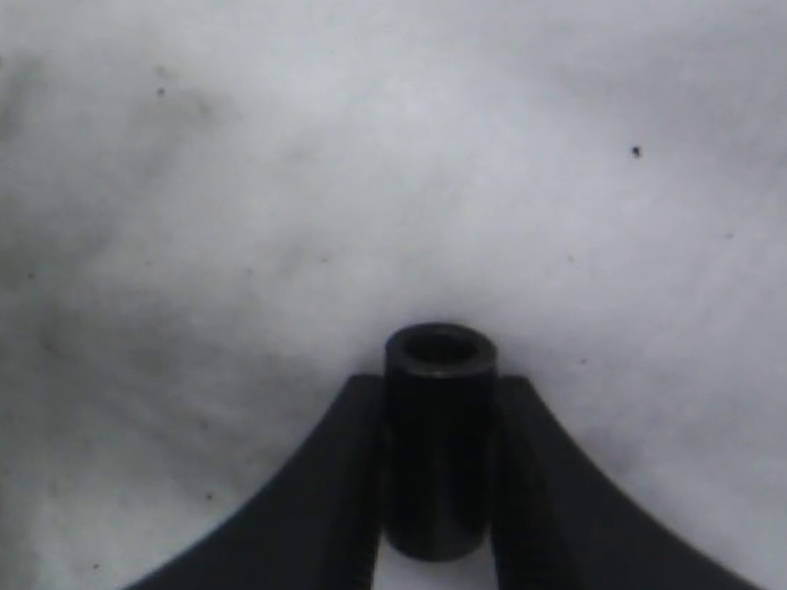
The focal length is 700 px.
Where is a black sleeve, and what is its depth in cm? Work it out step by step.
Position in the image: (441, 458)
Edge pixels: (436, 562), (442, 323)
Apparent span = √((442 - 436)² + (562 - 323)²) = 239 px
Real span ≈ 3.6 cm
Distance = focal length × real span / apparent span = 700 × 3.6 / 239 = 10.5 cm
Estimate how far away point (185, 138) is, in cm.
11.4
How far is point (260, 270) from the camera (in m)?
0.119
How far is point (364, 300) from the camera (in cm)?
11.9
